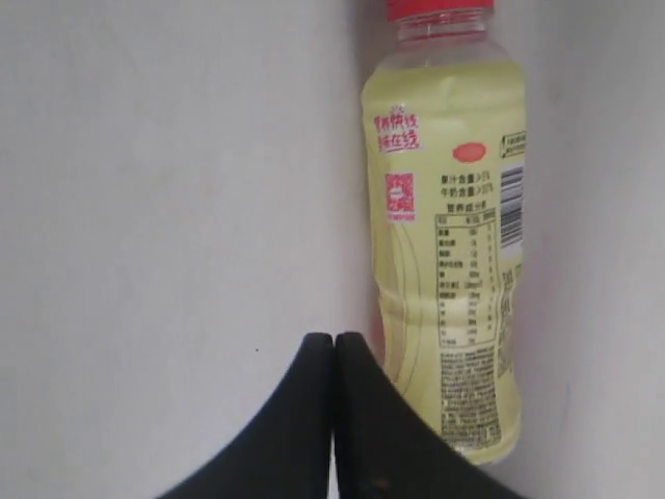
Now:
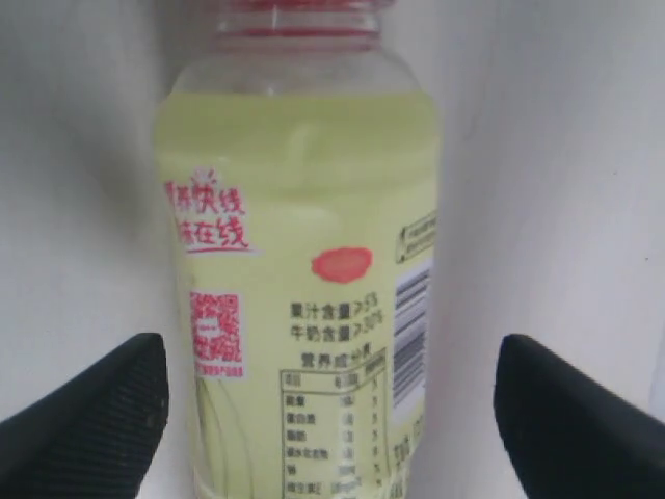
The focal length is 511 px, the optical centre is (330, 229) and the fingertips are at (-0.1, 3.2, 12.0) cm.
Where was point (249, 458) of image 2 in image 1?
[418, 268]
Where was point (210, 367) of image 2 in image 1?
[397, 215]
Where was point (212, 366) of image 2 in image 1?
[398, 214]
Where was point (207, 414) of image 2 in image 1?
[394, 243]
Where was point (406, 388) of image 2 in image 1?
[509, 240]
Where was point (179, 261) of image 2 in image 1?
[377, 163]
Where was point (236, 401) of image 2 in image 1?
[410, 235]
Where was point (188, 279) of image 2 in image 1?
[385, 167]
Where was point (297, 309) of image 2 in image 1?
[445, 178]
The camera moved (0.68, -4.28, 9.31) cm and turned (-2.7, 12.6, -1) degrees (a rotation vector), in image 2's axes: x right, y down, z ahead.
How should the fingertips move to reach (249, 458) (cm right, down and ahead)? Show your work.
Match in image 1: (418, 268)
Lens distortion: small
Corrected for the turn = (418, 268) rotated by (2.7, -12.6, 1) degrees = (304, 244)
Parallax in y = 244 − 458 = -214 px
Pixels from centre = 244 − 229 = 15 px
Depth = (focal length × move down − pixels from centre × move ahead) ÷ parallax = (511 × (-4.28) − 15 × 9.31) ÷ (-214) = (-2187.08 − 139.65) ÷ (-214) = -2326.73 ÷ (-214) = 10.9 cm
Right of the camera = (x − centre x) × depth ÷ focal length = (249 − 330) × 10.9 ÷ 511 = -1.7 cm
Down from the camera = (y − centre y) × depth ÷ focal length = (458 − 229) × 10.9 ÷ 511 = 4.9 cm
From the fingertips = (right, down, depth) − fingertips = (-1.7, 4.9, 10.9) − (-0.1, 3.2, 12.0) = (-1.6, 1.7, -1.1) cm
If I closed now, would that point be between the fingertips? maybe
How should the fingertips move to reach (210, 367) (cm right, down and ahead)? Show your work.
Match in image 1: (397, 215)
Lens distortion: small
Corrected for the turn = (397, 215) rotated by (2.7, -12.6, 1) degrees = (285, 191)
Parallax in y = 191 − 367 = -176 px
Pixels from centre = 191 − 229 = -38 px
Depth = (focal length × move down − pixels from centre × move ahead) ÷ parallax = (511 × (-4.28) − (-38) × 9.31) ÷ (-176) = (-2187.08 − (-353.78)) ÷ (-176) = -1833.3 ÷ (-176) = 10.4 cm
Right of the camera = (x − centre x) × depth ÷ focal length = (210 − 330) × 10.4 ÷ 511 = -2.4 cm
Down from the camera = (y − centre y) × depth ÷ focal length = (367 − 229) × 10.4 ÷ 511 = 2.8 cm
From the fingertips = (right, down, depth) − fingertips = (-2.4, 2.8, 10.4) − (-0.1, 3.2, 12.0) = (-2.3, -0.4, -1.6) cm
If I closed now, would that point be between the fingertips? maybe
